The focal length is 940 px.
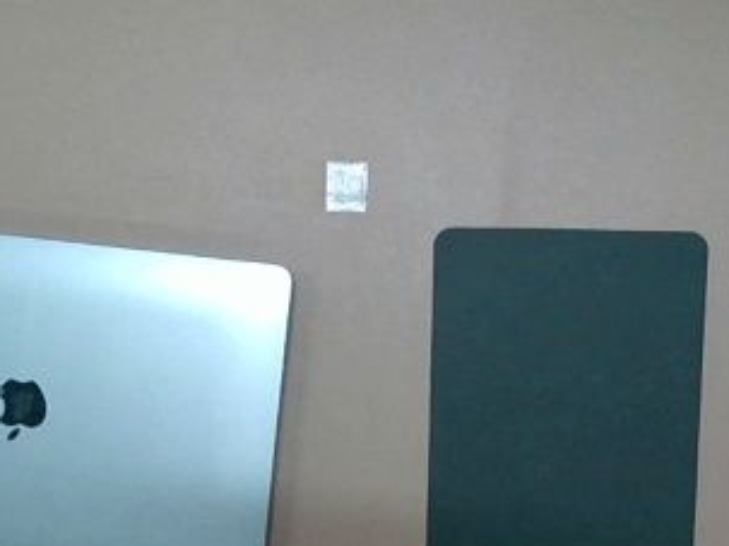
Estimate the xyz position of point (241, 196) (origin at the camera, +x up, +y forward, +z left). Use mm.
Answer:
(44, 568, 73)

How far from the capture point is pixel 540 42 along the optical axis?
569 millimetres

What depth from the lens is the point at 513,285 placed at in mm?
561

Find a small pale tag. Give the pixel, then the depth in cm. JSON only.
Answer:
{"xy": [347, 184], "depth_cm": 56.7}

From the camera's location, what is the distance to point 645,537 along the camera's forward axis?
0.551 metres

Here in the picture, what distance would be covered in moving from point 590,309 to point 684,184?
0.302 ft

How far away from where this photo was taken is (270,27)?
573 millimetres

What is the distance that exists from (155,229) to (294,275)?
88 mm

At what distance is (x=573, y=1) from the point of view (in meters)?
0.570

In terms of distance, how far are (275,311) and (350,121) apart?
12.1 cm

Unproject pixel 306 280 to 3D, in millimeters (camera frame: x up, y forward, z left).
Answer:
(-6, 565, 35)

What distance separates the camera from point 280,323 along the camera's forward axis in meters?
0.553

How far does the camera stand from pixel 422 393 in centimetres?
55.9

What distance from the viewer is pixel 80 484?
1.806 ft

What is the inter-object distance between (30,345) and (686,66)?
0.422 metres
